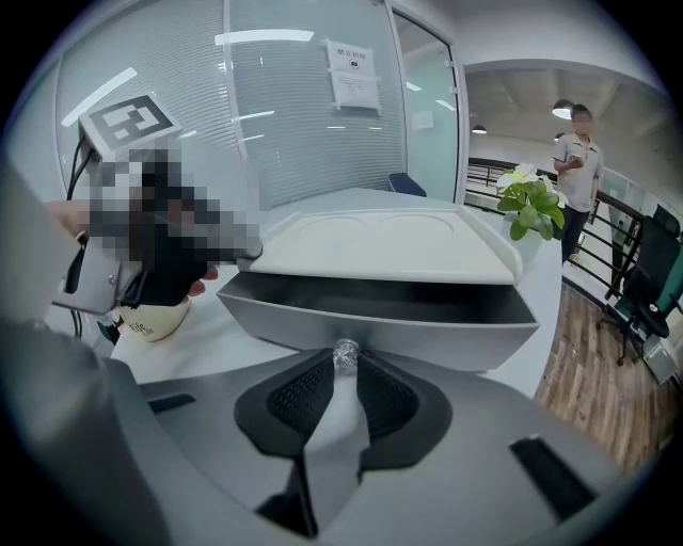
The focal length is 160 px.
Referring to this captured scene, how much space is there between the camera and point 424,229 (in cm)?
15.3

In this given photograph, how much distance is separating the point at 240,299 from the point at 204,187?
33.40 inches

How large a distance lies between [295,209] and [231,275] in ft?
1.558

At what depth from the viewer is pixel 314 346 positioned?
12.7 centimetres

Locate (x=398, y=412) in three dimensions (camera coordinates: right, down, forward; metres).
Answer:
(0.027, 0.070, 0.064)

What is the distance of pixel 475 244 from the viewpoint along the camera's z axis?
0.390 feet

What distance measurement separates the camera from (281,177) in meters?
0.745

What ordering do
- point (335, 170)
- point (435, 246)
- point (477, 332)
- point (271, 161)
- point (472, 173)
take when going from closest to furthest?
point (477, 332)
point (435, 246)
point (271, 161)
point (335, 170)
point (472, 173)

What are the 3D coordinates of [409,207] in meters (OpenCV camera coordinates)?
(0.211, -0.216, 0.488)

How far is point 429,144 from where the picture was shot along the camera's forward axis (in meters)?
1.244

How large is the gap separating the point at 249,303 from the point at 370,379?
107mm

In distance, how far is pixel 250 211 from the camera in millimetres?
740

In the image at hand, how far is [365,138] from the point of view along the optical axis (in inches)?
33.30

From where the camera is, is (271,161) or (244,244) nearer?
(244,244)

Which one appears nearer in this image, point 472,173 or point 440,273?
point 440,273

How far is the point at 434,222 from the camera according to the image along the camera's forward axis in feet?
0.539

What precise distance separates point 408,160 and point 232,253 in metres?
1.395

